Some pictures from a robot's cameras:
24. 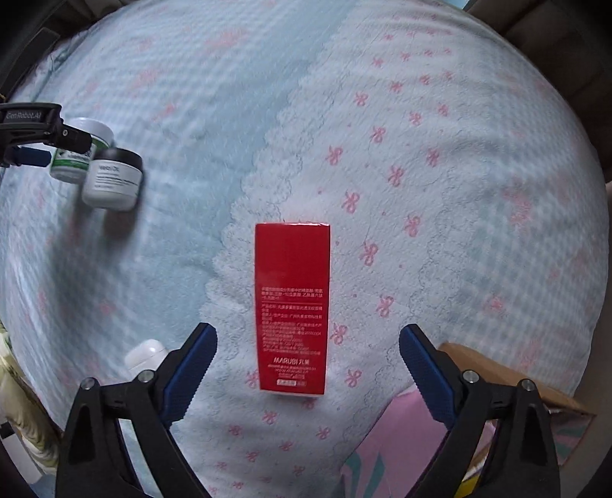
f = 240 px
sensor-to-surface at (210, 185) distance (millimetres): 163
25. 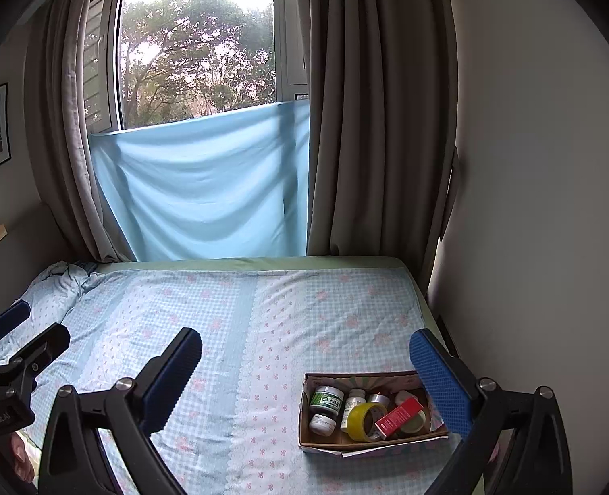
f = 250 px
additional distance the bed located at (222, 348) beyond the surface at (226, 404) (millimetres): 149
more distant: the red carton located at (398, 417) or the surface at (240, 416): surface at (240, 416)
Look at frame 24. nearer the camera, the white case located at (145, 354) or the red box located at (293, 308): red box
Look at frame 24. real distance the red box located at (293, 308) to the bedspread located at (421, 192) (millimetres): 124
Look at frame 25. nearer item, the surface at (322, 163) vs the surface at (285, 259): surface at (322, 163)
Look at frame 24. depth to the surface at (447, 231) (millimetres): 154
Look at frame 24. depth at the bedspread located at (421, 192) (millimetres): 155
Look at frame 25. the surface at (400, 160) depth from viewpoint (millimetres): 862
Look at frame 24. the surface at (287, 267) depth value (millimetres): 125
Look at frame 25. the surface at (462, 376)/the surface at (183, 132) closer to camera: surface at (462, 376)
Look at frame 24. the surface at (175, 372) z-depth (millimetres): 67
